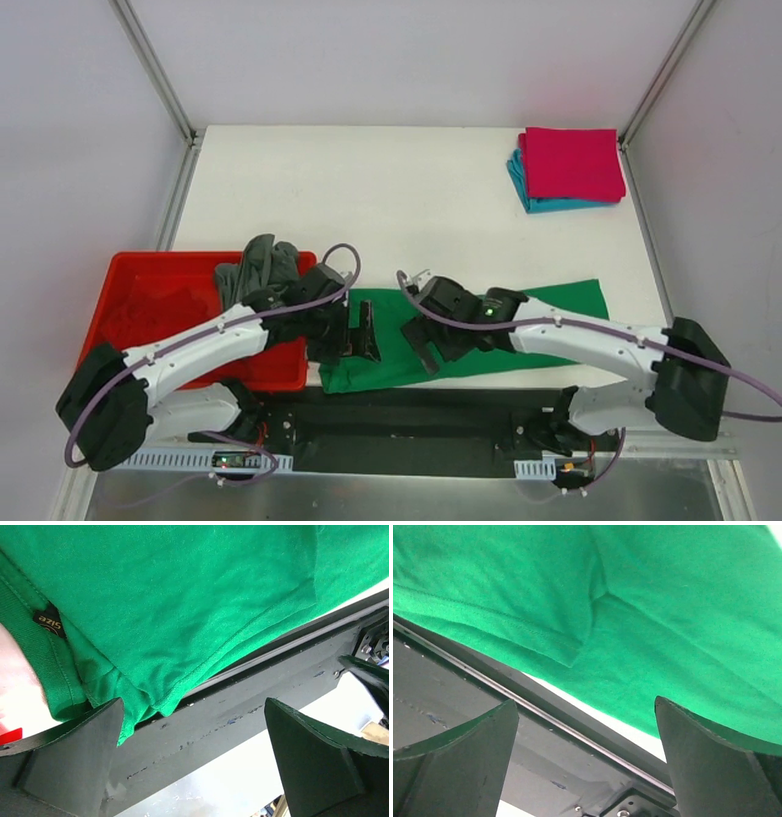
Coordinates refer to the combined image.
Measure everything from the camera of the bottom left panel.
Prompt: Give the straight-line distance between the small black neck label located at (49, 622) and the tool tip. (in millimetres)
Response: 95

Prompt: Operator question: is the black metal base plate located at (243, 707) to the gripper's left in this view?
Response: No

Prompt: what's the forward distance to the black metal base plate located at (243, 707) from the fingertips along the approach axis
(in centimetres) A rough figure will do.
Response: 7

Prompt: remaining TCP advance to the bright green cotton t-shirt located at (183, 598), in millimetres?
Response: 64

